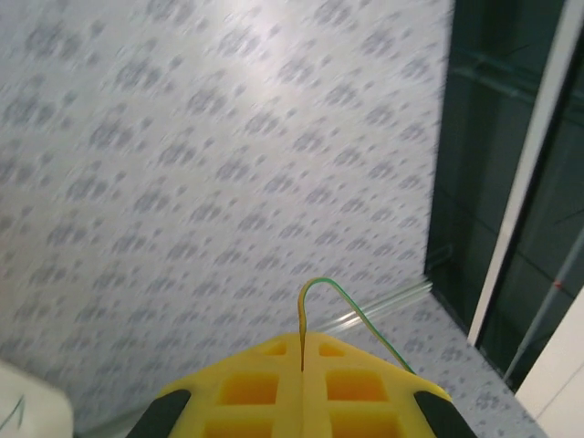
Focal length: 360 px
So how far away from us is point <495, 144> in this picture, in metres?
2.68 m
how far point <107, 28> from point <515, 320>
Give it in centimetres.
375 cm
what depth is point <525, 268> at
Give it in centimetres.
293 cm
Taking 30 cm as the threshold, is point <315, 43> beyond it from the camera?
yes
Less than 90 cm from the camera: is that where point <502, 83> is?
no
